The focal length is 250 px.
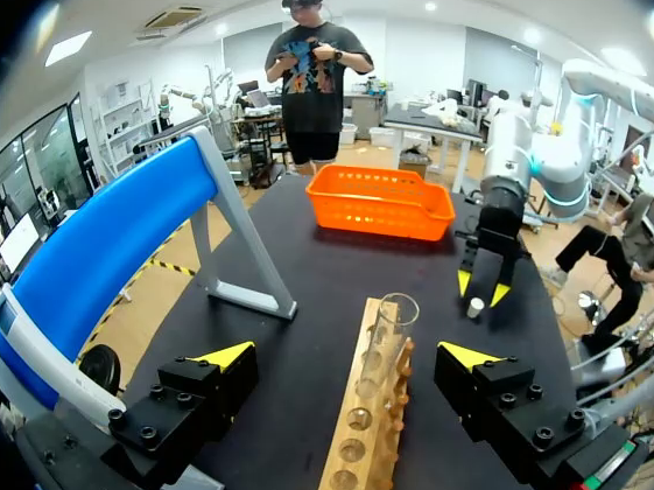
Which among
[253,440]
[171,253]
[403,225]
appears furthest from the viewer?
[171,253]

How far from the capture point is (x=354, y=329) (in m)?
0.336

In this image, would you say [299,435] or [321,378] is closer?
[299,435]

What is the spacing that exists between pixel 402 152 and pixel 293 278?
7.783ft

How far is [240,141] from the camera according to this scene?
2.832m

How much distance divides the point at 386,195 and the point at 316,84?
0.792 metres

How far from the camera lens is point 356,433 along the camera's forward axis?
0.523ft

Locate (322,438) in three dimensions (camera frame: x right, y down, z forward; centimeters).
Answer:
(-1.0, 21.9, 21.9)

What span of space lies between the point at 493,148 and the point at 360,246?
0.321 m

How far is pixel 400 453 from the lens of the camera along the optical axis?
0.641 ft

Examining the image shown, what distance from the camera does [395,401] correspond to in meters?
0.194

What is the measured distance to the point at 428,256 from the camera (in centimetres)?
44.5

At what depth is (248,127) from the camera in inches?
104.90

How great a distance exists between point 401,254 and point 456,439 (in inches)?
13.13

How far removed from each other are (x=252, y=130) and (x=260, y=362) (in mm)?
2953

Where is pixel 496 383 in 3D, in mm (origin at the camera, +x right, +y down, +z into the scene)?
(52, 43, 55)

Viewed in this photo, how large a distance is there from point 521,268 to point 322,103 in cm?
107.3

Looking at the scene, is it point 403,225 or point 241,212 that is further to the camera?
point 403,225

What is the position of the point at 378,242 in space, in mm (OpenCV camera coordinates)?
(101, -6, 484)

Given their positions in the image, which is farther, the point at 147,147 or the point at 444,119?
the point at 147,147

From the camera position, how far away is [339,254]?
0.460 meters

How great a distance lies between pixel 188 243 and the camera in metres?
1.808

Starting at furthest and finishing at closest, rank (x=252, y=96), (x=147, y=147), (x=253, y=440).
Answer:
1. (x=147, y=147)
2. (x=252, y=96)
3. (x=253, y=440)
